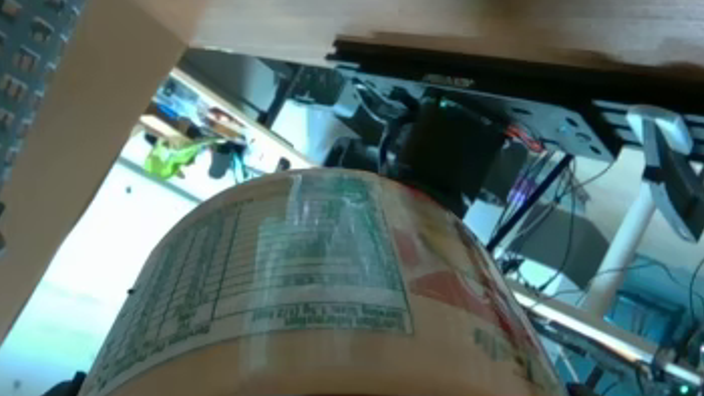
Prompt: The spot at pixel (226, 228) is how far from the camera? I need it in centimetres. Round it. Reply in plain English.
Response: Close to 9 centimetres.

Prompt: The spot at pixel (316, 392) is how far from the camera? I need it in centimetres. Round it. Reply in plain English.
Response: Close to 6 centimetres.

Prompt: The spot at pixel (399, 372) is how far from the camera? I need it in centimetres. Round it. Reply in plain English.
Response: Close to 6 centimetres.

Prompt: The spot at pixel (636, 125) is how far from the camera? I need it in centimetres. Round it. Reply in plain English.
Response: Close to 34 centimetres.

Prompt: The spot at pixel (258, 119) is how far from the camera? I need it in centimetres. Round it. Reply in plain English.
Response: Close to 213 centimetres.

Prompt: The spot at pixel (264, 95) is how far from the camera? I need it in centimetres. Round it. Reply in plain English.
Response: Close to 253 centimetres.

